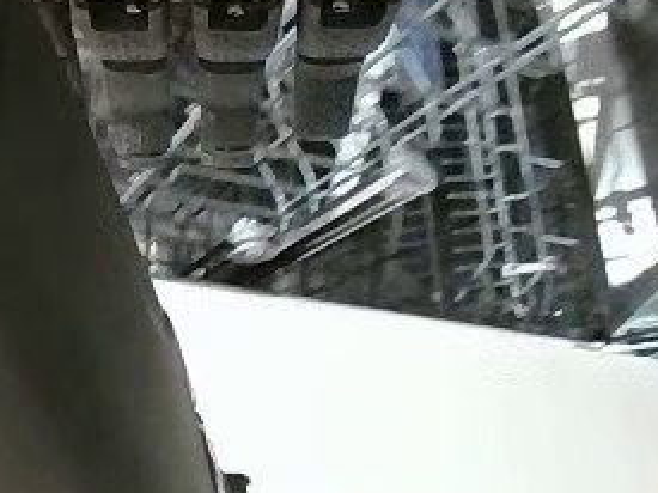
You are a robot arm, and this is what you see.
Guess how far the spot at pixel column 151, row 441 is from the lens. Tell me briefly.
7.0 centimeters.
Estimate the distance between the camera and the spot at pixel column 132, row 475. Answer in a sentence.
It's 6.8 centimeters away.
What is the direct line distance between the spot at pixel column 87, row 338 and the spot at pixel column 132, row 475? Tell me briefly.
Estimated: 1.7 centimeters.
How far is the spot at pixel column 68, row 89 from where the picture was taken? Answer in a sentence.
I'd say 6.0 centimeters.
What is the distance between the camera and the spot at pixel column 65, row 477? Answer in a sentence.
The spot at pixel column 65, row 477 sits about 6.2 centimeters away.
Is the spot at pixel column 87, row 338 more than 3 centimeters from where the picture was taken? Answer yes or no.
yes
